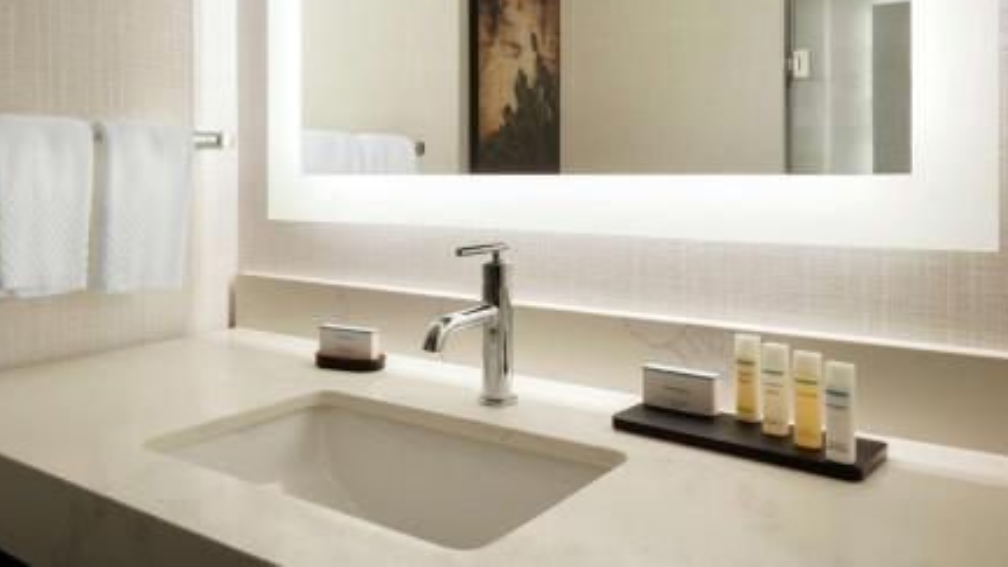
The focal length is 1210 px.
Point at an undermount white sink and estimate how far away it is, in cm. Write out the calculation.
Position in the image: (397, 463)
Opposite edges: (155, 439), (612, 467)
Size in pixels = √((612 - 155)² + (467 - 439)²) = 458 px
True size ≈ 49.8 cm
Distance = focal length · true size / size in pixels = 1210 · 49.8 / 458 = 131.6 cm
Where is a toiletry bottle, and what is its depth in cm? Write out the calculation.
Position in the image: (841, 411)
Opposite edges: (838, 362), (841, 463)
Size in pixels = √((841 - 838)² + (463 - 362)²) = 101 px
True size ≈ 9.2 cm
Distance = focal length · true size / size in pixels = 1210 · 9.2 / 101 = 110.2 cm
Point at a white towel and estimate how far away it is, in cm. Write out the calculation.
Position in the image: (33, 201)
Opposite edges: (26, 117), (40, 295)
Size in pixels = √((40 - 26)² + (295 - 117)²) = 179 px
True size ≈ 20.8 cm
Distance = focal length · true size / size in pixels = 1210 · 20.8 / 179 = 140.6 cm
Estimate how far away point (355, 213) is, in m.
1.634
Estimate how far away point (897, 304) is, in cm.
121.7
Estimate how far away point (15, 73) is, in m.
1.503
